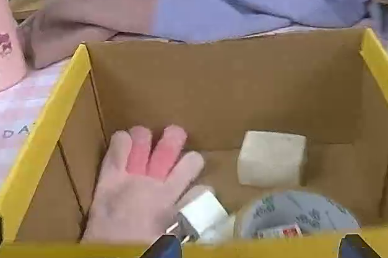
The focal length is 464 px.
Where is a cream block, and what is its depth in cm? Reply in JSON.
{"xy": [271, 158], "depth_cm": 37.3}
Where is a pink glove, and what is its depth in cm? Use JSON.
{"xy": [143, 181], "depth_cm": 37.2}
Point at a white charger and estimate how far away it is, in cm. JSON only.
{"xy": [205, 215], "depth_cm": 32.4}
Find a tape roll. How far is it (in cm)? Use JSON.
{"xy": [304, 212], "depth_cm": 30.1}
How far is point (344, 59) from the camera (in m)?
0.38
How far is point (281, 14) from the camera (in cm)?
64.9
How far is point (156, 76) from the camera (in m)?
0.38
